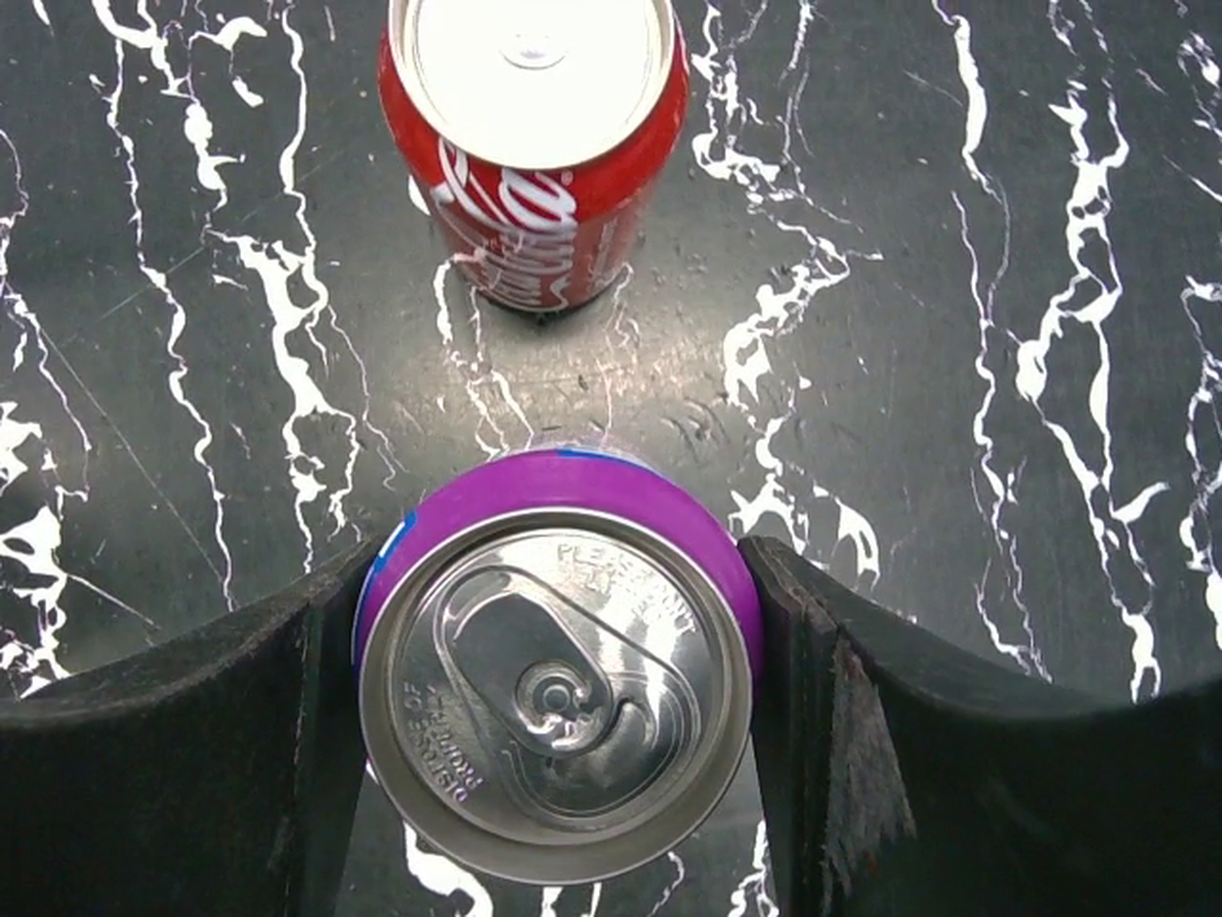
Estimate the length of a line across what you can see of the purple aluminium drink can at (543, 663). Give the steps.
Actual size ≈ 5.7 cm
Opposite edges: (356, 632), (750, 698)
Size in pixels = √((750 − 356)² + (698 − 632)²) = 399 px
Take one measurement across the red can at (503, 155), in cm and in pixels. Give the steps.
Actual size ≈ 5.4 cm
Opposite edges: (403, 155), (667, 155)
Size in pixels = 667 − 403 = 264 px
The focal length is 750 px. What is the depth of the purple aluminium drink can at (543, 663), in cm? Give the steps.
Depth = focal length × actual size ÷ size in pixels = 750 × 5.7 ÷ 399 = 10.7 cm
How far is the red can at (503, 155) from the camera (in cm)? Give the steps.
Depth = focal length × actual size ÷ size in pixels = 750 × 5.4 ÷ 264 = 15.3 cm
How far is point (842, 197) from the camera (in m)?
0.27
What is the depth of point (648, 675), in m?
0.10
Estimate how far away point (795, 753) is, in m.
0.11
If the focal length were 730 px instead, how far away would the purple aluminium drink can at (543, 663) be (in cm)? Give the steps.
Depth = focal length × actual size ÷ size in pixels = 730 × 5.7 ÷ 399 = 10.4 cm
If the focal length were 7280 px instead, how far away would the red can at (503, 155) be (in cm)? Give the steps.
Depth = focal length × actual size ÷ size in pixels = 7280 × 5.4 ÷ 264 = 148.9 cm
